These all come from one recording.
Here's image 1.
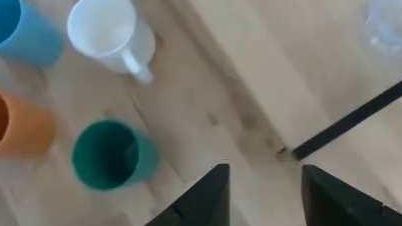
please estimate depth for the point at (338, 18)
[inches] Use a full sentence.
Seen from the camera, the point at (338, 18) lies at a depth of 11.9 inches.
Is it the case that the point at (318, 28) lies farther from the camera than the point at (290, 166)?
no
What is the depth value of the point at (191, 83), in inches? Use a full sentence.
The z-distance from the camera to the point at (191, 83) is 18.4 inches.
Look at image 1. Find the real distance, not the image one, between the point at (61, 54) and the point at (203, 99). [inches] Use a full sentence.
The distance from the point at (61, 54) to the point at (203, 99) is 8.9 inches.
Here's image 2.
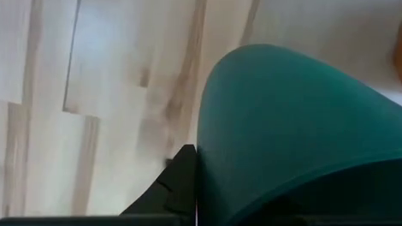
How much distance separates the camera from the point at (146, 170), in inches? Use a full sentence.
From the lens, the point at (146, 170) is about 13.2 inches away.
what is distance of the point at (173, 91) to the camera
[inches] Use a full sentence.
Looking through the camera, the point at (173, 91) is about 12.4 inches away.
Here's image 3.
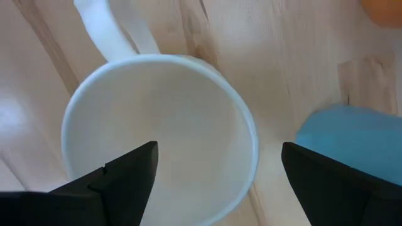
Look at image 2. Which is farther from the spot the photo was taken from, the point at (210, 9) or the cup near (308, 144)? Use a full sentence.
Given the point at (210, 9) and the cup near (308, 144), the farther one from the lens is the point at (210, 9).
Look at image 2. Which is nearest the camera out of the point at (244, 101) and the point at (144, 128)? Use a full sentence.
Between the point at (144, 128) and the point at (244, 101), the nearer to the camera turns out to be the point at (244, 101).
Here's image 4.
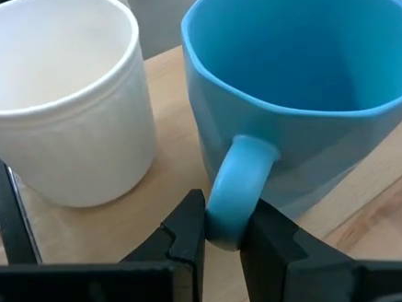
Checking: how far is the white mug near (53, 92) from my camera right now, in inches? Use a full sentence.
Relative to the camera, the white mug near (53, 92) sits at a depth of 6.8 inches.
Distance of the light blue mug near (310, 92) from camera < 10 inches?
yes
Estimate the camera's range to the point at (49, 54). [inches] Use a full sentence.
The z-distance from the camera to the point at (49, 54) is 6.6 inches.
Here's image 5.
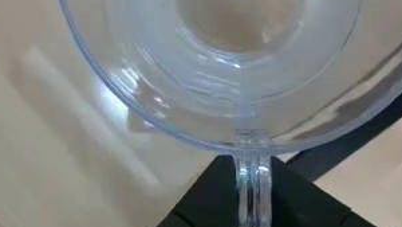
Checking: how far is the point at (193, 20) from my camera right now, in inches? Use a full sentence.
In camera coordinates, the point at (193, 20) has a depth of 6.3 inches.
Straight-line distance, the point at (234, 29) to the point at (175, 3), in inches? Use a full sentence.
The segment joining the point at (234, 29) and the point at (175, 3) has a length of 0.9 inches.
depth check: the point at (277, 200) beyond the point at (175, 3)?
no
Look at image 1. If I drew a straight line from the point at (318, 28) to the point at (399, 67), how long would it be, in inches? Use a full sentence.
The segment joining the point at (318, 28) and the point at (399, 67) has a length of 3.3 inches.
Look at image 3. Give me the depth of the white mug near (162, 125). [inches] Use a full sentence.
The distance between the lens and the white mug near (162, 125) is 7.9 inches.
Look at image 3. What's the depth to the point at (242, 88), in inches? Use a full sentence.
In camera coordinates, the point at (242, 88) has a depth of 7.9 inches.
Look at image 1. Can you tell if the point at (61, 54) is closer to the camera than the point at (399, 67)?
no
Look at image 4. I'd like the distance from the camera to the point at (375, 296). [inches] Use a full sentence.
In camera coordinates, the point at (375, 296) has a depth of 1.4 inches.
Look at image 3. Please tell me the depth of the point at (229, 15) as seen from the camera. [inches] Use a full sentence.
The image puts the point at (229, 15) at a depth of 7.2 inches.
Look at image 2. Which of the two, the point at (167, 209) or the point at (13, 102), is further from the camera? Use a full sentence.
Between the point at (167, 209) and the point at (13, 102), the more distant from the lens is the point at (13, 102).
